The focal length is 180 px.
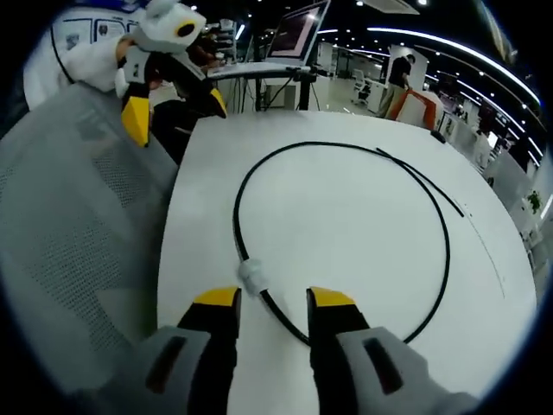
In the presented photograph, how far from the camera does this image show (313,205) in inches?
9.53

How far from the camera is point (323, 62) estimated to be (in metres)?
4.026

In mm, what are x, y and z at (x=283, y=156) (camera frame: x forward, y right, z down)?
(322, 13, -94)

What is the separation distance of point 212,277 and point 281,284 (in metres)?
0.069

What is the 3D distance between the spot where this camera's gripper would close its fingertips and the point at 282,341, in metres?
0.054

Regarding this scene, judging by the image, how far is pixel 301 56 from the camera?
36.0 cm

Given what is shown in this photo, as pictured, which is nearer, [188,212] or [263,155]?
[188,212]

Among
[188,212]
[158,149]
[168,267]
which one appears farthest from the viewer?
[158,149]

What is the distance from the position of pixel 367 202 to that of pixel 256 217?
16.6 centimetres

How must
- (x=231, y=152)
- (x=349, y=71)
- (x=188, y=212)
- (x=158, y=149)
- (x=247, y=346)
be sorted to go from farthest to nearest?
(x=349, y=71) > (x=231, y=152) > (x=158, y=149) > (x=188, y=212) > (x=247, y=346)

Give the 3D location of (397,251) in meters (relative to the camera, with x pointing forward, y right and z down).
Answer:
(0.193, 0.156, 0.055)

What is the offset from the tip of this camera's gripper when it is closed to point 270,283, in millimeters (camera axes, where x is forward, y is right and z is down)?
(42, -10, 11)

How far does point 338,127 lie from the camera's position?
449 mm

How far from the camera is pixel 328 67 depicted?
4020mm

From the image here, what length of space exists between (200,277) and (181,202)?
0.120m

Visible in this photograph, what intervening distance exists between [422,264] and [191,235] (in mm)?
301

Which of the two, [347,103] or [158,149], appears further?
[347,103]

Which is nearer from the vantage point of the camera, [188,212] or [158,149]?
[188,212]

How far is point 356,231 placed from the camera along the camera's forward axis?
0.214 meters

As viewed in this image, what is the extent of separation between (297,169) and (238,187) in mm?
102

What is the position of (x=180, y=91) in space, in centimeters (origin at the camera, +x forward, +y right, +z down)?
(19.4, -13.8, -16.8)

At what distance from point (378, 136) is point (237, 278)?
52.1 centimetres

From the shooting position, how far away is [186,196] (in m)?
0.243

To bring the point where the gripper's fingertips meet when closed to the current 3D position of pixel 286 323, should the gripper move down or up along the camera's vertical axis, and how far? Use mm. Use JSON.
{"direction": "down", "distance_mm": 40}

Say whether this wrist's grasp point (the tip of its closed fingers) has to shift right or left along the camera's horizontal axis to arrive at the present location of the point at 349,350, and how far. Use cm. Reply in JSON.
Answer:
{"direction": "right", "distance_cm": 2.3}

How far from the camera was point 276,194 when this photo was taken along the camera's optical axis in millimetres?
254

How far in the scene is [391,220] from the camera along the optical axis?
22.8 cm
